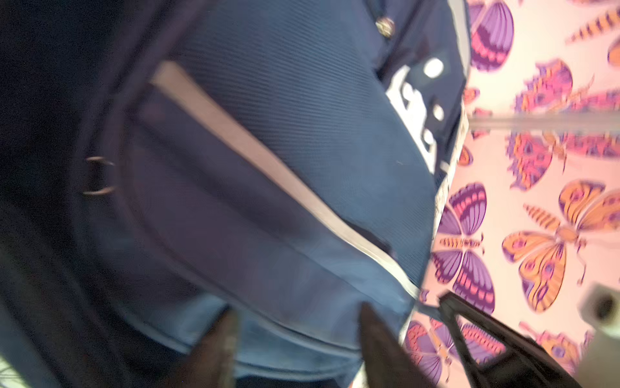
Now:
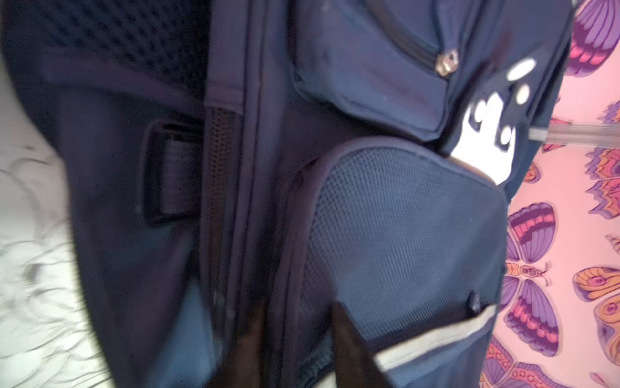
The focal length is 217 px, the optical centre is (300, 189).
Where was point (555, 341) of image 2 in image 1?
[492, 301]
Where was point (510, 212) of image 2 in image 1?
[451, 193]
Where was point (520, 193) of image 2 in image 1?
[458, 176]
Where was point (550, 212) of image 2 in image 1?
[482, 190]
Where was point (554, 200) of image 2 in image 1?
[484, 180]
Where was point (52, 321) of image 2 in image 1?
out of view
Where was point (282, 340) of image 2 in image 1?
moved
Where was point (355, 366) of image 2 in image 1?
on the gripper
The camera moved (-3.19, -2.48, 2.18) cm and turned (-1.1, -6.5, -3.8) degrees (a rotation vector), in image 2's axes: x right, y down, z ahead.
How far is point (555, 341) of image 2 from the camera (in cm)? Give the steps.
In image 1: (492, 301)
Lens distortion: small, but non-square pixels can throw off triangulation
Estimated depth ~ 47.7 cm
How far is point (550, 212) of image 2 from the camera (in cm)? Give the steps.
In image 1: (482, 190)
Lens distortion: small
Corrected for the turn = (482, 190) rotated by (1.1, 6.5, 3.8) degrees = (528, 200)
Shift in x = 528 - 550 = -22 px
Pixels from centre = 528 - 300 = 228 px
Depth = (focal length * move right - pixels from centre * move ahead) / shift = (217 * (-3.19) - 228 * 2.18) / (-22) = (-692.23 - 497.04) / (-22) = -1189.27 / (-22) = 54.1 cm
